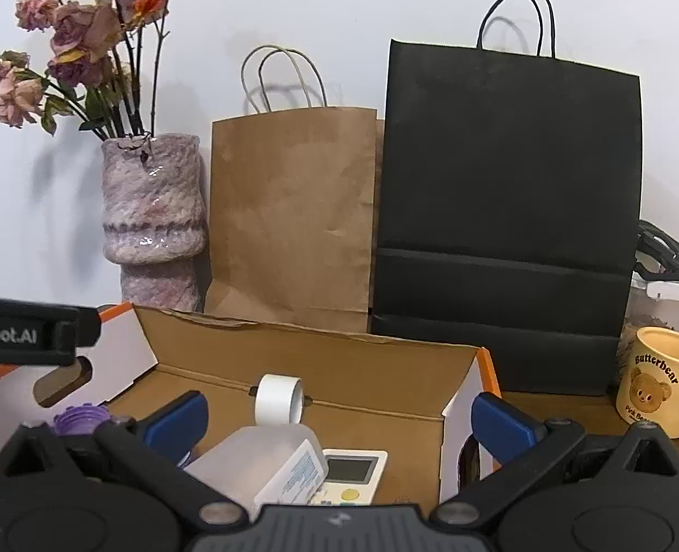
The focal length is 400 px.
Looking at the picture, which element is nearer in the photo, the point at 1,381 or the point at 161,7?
the point at 1,381

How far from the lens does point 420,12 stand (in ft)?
1.332

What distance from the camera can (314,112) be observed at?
411mm

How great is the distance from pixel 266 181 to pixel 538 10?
39.4cm

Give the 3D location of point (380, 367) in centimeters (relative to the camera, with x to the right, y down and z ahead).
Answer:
(3.3, 7.2, 31.5)

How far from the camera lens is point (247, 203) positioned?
450mm

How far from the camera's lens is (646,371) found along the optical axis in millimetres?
275

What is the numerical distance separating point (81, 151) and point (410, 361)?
0.619 metres

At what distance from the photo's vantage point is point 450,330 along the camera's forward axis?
14.57 inches

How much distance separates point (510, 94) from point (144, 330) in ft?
1.367

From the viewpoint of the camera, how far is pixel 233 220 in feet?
1.514

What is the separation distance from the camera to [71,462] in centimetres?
6.0

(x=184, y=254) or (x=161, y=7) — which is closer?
(x=161, y=7)

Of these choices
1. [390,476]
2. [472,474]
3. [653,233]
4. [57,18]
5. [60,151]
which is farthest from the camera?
[60,151]

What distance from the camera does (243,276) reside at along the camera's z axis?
0.465 meters

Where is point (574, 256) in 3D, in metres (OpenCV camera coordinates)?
(0.217, -0.021, 0.328)

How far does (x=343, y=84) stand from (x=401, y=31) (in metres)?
0.098

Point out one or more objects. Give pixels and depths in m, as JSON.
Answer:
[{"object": "translucent plastic bottle", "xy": [264, 462], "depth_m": 0.189}, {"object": "white tape roll", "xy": [278, 399], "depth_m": 0.272}, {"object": "yellow bear mug", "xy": [666, 383], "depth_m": 0.255}, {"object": "small screen", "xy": [354, 472], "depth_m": 0.230}]
